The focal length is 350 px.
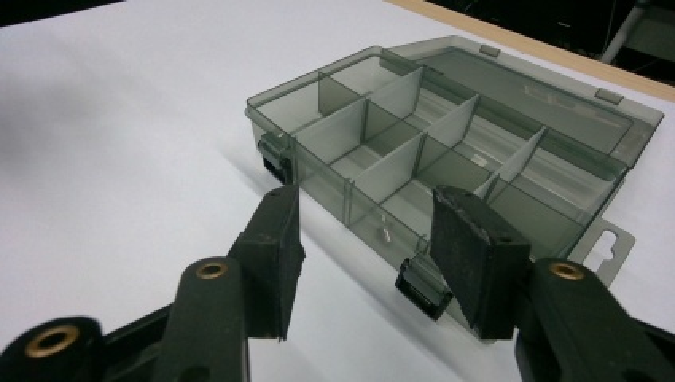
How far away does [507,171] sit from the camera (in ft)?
0.663

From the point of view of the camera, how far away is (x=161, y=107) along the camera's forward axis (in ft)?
0.938

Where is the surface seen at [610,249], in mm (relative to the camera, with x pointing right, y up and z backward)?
(141, -30, -177)

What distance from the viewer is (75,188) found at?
22.4 centimetres

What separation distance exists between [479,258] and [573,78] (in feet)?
1.169

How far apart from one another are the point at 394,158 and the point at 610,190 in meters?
0.118

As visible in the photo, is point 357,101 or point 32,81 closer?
point 357,101

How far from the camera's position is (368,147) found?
256 mm

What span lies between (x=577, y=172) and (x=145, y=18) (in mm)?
461

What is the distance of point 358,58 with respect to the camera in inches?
10.90

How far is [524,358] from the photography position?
6.7cm

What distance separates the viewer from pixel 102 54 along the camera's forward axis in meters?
0.341

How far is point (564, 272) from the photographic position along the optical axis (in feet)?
0.213

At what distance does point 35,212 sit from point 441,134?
10.21 inches

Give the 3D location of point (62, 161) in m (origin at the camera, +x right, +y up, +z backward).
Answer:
(-0.192, 0.020, -0.240)

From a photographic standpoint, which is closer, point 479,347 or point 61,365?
point 61,365

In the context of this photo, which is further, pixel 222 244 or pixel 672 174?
pixel 672 174

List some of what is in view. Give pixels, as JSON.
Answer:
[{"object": "box", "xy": [452, 150]}]
